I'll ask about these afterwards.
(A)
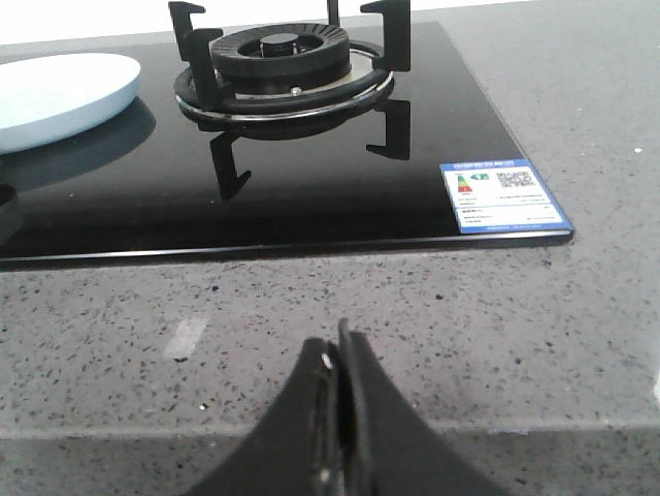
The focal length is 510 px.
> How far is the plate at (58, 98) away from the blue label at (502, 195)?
Somewhere around 36.4 cm.
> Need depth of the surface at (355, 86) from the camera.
It's roughly 36.5 cm from the lens.
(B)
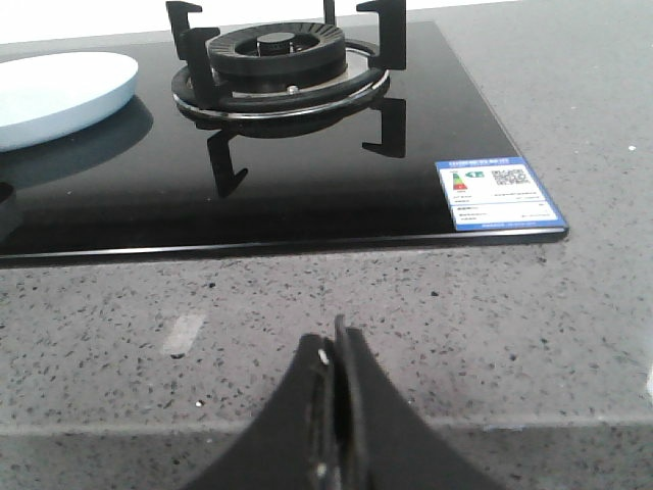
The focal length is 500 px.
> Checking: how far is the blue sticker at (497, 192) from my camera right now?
It's about 24.3 cm away.
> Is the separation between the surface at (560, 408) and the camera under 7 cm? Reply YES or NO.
NO
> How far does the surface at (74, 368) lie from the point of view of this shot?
That's 18.1 cm.
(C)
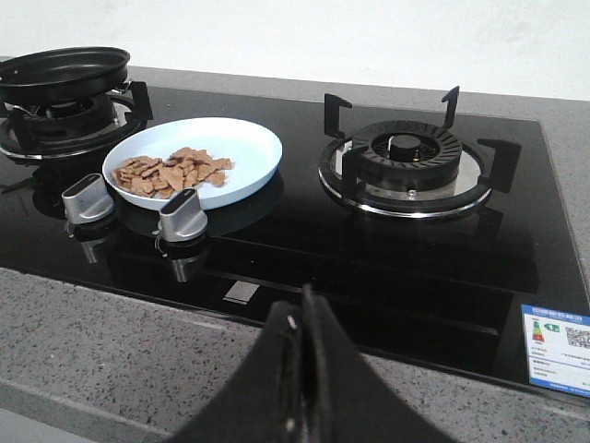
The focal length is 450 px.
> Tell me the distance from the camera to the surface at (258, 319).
Around 32.2 cm.
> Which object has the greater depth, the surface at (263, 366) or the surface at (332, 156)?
The surface at (332, 156) is deeper.
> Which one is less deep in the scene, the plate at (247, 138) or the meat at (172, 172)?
That would be the meat.
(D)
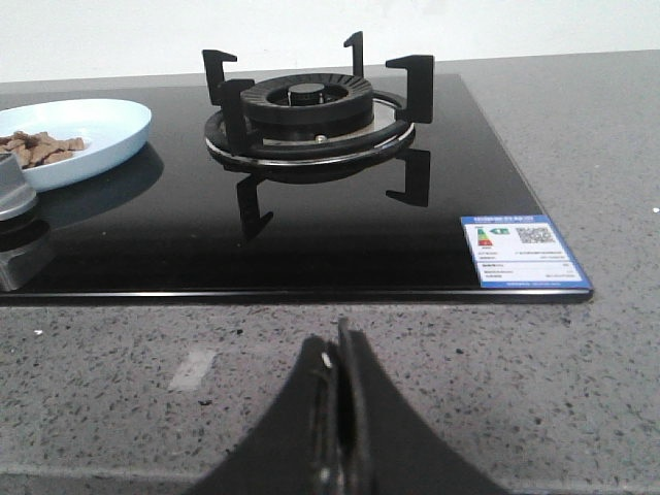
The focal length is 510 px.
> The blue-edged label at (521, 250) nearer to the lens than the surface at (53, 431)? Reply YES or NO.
NO
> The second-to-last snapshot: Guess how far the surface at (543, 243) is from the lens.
The camera is 37.9 cm from the surface at (543, 243).
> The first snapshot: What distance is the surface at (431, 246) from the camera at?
It's 22.3 cm away.
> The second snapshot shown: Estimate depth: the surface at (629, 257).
Looks like 20.7 cm.
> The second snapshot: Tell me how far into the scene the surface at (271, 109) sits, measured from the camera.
Approximately 35.1 cm.
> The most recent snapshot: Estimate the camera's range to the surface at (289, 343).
That's 21.3 cm.
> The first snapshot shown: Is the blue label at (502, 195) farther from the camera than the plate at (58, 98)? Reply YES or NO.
NO
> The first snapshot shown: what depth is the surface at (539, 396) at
I'd say 15.9 cm.
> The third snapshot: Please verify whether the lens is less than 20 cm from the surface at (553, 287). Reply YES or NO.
NO
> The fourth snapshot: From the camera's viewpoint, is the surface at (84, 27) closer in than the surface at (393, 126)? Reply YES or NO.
NO
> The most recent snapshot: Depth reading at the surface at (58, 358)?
Close to 21.4 cm.
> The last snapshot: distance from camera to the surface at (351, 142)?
About 36.7 cm from the camera.
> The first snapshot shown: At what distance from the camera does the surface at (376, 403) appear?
It's roughly 8.3 cm from the lens.
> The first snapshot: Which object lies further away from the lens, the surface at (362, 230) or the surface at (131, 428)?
My answer is the surface at (362, 230).
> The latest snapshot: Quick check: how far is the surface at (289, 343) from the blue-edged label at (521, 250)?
They're about 12.2 cm apart.
